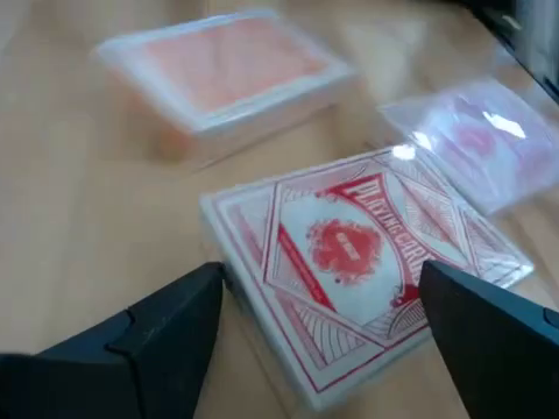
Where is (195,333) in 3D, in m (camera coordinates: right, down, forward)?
(-0.018, 0.027, 0.083)

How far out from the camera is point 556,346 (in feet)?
0.19

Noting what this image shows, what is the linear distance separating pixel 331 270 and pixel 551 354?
0.05m

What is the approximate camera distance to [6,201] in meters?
0.10

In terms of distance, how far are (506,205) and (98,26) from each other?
0.18 m

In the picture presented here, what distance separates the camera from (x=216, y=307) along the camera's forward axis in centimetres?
9.6

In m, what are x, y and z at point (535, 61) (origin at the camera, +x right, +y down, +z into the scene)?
(0.171, -0.099, 0.244)

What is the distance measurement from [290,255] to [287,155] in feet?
0.16

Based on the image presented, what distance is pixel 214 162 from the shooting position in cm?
12.9

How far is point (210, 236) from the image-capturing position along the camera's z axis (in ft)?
0.35

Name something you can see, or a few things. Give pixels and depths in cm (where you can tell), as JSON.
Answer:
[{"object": "clear case", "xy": [228, 64]}, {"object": "red-and-white card box", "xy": [355, 262], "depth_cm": 10.6}]

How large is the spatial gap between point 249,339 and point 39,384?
2.41 inches

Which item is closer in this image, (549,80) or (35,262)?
(35,262)

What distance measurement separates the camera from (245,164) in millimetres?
131

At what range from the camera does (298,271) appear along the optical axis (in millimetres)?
101

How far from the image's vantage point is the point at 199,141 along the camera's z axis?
0.13 m

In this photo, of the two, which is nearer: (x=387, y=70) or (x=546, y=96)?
(x=387, y=70)

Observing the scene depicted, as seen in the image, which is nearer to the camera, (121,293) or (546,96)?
(121,293)
